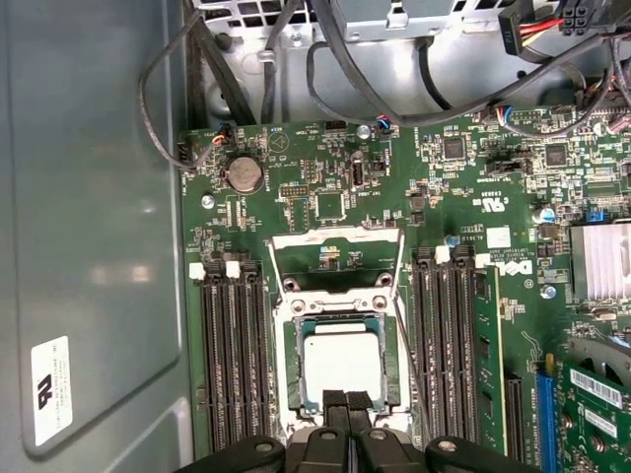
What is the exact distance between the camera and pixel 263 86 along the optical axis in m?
0.249

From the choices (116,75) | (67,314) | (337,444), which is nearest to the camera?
(337,444)

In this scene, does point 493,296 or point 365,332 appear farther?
point 365,332

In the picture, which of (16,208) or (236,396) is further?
(236,396)

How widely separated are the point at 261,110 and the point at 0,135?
0.155 meters

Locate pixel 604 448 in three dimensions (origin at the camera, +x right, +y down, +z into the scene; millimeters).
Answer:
(129, 92, 172)

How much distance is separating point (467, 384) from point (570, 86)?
0.627 feet

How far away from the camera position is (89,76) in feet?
0.503

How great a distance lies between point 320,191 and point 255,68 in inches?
3.72

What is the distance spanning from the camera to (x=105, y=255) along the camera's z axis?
6.22 inches

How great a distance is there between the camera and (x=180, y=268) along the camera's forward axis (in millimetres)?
230

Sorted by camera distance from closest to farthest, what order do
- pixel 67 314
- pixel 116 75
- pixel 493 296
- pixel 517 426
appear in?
pixel 67 314 → pixel 116 75 → pixel 493 296 → pixel 517 426

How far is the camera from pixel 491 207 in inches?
8.84

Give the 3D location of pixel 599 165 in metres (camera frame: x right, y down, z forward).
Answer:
(0.164, -0.044, 0.222)

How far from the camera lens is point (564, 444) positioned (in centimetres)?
20.2

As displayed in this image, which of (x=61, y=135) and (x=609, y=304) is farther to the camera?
(x=609, y=304)

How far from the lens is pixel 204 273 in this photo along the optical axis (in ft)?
0.725

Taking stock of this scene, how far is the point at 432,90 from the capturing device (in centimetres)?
22.9

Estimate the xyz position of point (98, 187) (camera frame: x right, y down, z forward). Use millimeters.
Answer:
(-87, -22, 155)

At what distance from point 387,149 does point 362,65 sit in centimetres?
6.0

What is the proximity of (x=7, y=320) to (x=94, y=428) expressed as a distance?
5.9 centimetres

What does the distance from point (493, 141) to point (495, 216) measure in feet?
0.143

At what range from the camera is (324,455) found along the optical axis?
0.095m
